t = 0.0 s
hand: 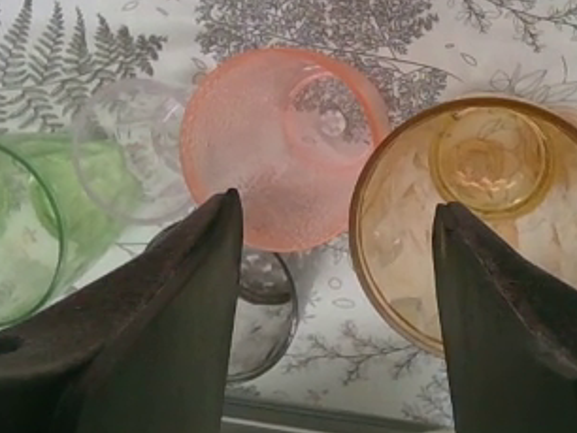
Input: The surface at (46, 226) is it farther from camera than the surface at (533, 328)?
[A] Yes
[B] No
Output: A
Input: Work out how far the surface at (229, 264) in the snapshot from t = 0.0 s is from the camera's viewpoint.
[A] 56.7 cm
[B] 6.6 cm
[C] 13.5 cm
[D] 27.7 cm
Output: C
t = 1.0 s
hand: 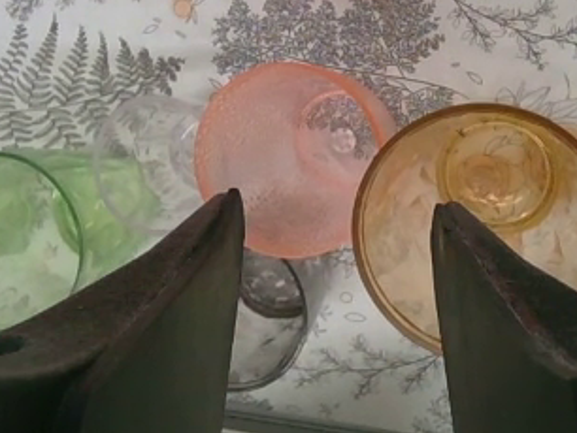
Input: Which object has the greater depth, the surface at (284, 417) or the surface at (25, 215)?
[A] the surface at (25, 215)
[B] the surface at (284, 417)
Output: B
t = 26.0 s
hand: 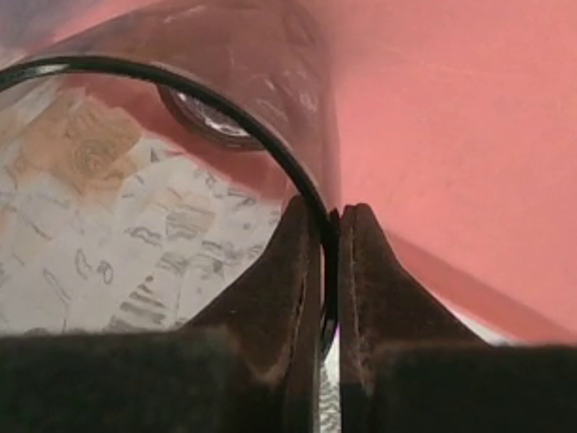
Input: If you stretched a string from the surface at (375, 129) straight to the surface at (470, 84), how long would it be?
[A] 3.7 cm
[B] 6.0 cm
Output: A
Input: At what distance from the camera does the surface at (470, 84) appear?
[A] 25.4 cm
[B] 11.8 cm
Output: A
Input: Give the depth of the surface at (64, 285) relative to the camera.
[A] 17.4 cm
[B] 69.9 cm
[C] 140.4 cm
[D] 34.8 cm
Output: A
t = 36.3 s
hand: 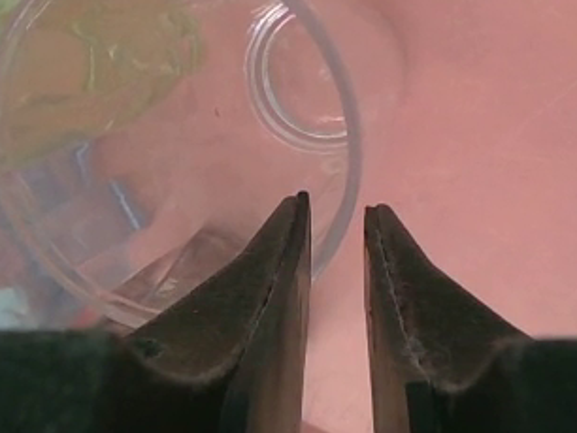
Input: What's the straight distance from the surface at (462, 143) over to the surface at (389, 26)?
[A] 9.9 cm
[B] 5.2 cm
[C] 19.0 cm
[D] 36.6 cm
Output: B
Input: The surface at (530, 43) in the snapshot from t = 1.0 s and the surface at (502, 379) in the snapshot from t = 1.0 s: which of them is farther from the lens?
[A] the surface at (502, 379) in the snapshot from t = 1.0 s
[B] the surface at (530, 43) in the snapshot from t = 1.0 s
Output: B
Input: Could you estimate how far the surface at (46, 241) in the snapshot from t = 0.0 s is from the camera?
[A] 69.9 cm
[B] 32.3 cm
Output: B
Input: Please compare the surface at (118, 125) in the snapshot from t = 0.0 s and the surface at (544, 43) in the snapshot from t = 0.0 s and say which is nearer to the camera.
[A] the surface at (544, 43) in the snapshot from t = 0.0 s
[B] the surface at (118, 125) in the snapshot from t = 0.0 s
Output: A
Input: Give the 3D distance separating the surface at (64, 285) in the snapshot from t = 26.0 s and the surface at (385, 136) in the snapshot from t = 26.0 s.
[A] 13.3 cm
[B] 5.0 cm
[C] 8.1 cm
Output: A
